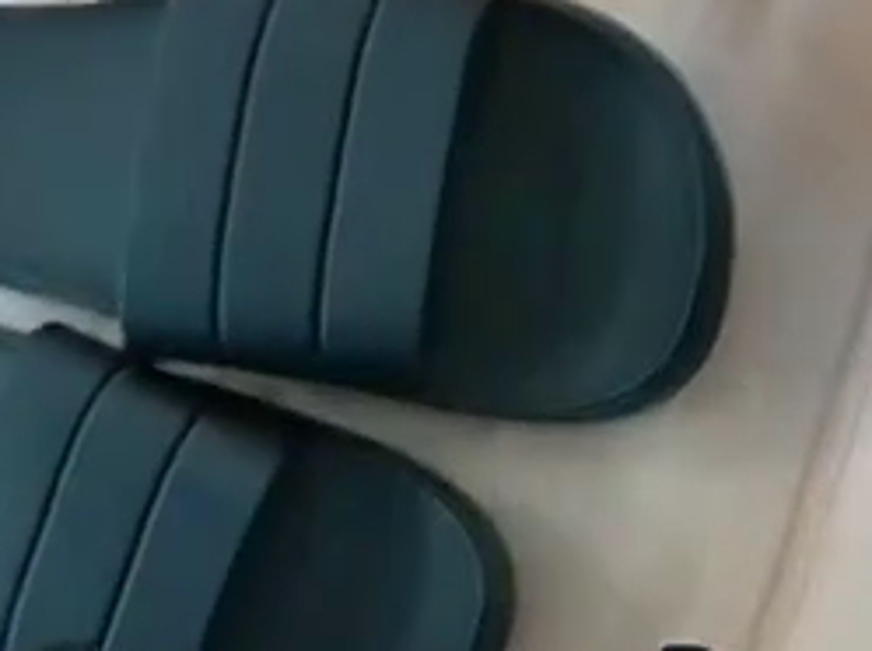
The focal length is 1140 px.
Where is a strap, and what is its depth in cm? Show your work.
Pixel: (309, 43)
Edge pixels: (146, 136), (440, 187)
Apparent size = sqrt((440 - 146)**2 + (187 - 136)**2) = 298 px
Physical size ~ 7.4 cm
Depth = focal length * physical size / apparent size = 1140 * 7.4 / 298 = 28.3 cm
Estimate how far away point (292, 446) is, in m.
0.286
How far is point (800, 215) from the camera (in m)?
0.280
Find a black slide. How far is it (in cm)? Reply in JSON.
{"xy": [341, 166], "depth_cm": 27.0}
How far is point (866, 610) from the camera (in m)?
0.271
